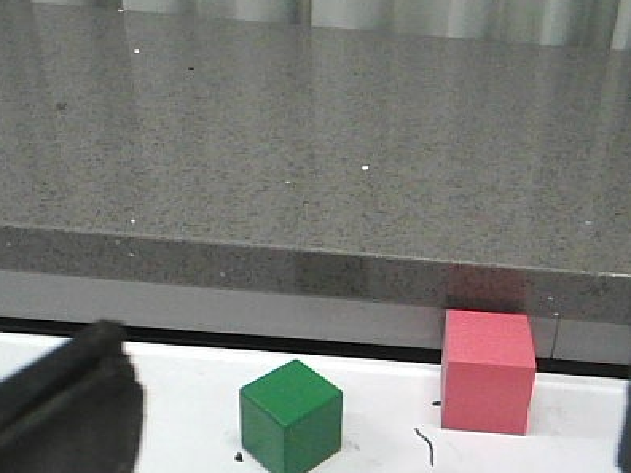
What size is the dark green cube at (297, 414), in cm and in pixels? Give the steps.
Physical span ≈ 7.0 cm
Edges: (247, 448), (337, 388)
Span in the image = √((337 − 247)² + (448 − 388)²) = 108 px
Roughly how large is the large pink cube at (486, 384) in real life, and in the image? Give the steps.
Physical span ≈ 8.1 cm
Edges: (483, 431), (492, 314)
Span in the image = √((492 − 483)² + (431 − 314)²) = 117 px
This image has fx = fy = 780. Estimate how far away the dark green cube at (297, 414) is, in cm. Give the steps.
Distance = focal length × physical span ÷ span in the image = 780 × 7.0 ÷ 108 = 50.6 cm
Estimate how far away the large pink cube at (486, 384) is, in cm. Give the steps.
Distance = focal length × physical span ÷ span in the image = 780 × 8.1 ÷ 117 = 54.0 cm
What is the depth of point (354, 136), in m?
0.76
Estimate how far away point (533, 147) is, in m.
0.76
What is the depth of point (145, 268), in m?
0.58
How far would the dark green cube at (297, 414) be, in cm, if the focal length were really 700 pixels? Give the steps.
Distance = focal length × physical span ÷ span in the image = 700 × 7.0 ÷ 108 = 45.4 cm
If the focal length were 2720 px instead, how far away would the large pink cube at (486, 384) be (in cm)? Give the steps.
Distance = focal length × physical span ÷ span in the image = 2720 × 8.1 ÷ 117 = 188.3 cm
